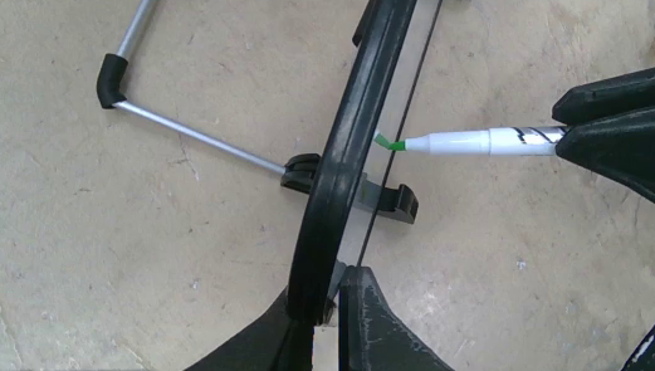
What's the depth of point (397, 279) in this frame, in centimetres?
~29.7cm
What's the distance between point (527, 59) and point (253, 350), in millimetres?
~311mm
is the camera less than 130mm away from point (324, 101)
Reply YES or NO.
NO
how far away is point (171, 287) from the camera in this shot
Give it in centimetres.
~26.8cm
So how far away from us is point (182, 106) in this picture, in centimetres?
~28.2cm
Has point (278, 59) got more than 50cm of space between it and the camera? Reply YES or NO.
NO
